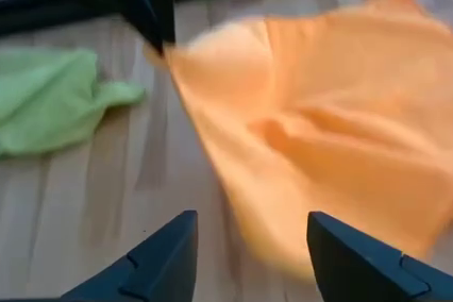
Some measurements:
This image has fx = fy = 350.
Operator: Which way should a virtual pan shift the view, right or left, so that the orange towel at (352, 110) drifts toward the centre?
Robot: Right.
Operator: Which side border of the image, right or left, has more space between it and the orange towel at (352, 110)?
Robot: Left.
